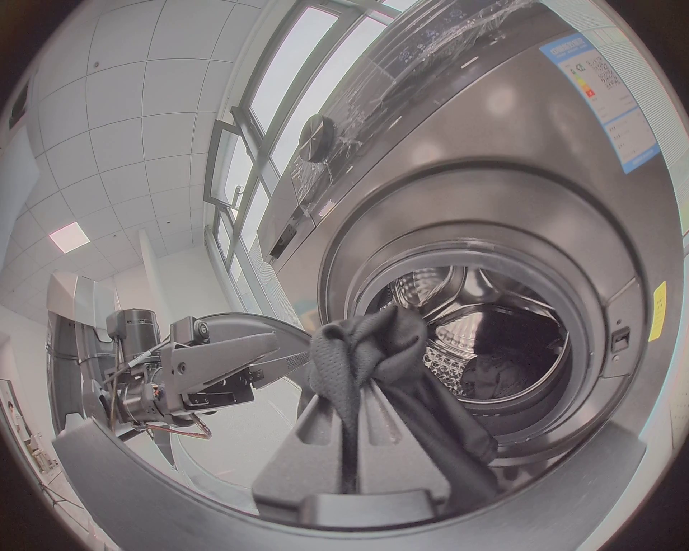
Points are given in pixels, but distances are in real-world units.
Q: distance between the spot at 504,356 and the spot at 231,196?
They're about 3.19 m apart.

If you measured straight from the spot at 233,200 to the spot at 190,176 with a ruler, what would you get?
0.80 m

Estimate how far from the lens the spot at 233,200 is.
Looks like 2.19 m.

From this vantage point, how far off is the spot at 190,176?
It's about 1.96 m away.

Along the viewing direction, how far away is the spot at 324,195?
Estimated at 0.22 m.

